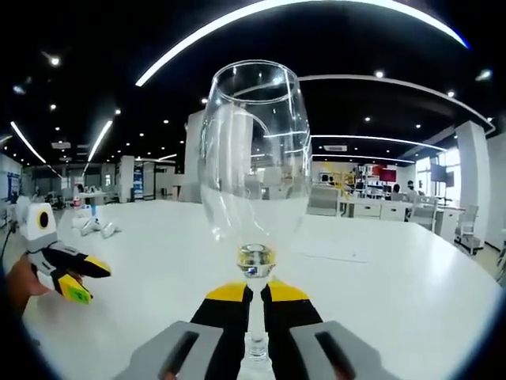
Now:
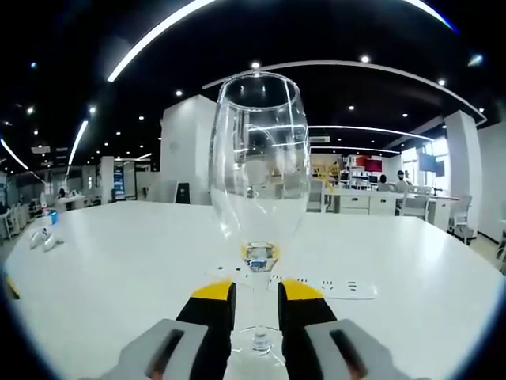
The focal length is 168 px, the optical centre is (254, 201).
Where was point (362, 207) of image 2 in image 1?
[373, 215]
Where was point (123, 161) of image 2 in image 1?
[143, 161]
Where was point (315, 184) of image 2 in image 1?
[331, 192]
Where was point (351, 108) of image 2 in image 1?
[367, 119]
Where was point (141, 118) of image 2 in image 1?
[165, 121]
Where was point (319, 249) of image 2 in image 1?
[334, 238]
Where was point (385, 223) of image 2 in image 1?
[389, 228]
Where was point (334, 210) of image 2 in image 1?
[348, 217]
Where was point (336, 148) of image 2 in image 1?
[353, 157]
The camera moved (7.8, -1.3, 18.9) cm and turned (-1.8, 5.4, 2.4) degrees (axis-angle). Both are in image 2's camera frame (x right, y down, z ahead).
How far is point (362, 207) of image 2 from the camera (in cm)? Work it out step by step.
Same point in image 1: (373, 215)
Lens distortion: too large to triangulate
Estimated depth ≈ 165.8 cm
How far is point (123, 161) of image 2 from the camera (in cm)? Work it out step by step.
Same point in image 1: (143, 161)
Lens distortion: too large to triangulate
Estimated depth ≈ 418.6 cm
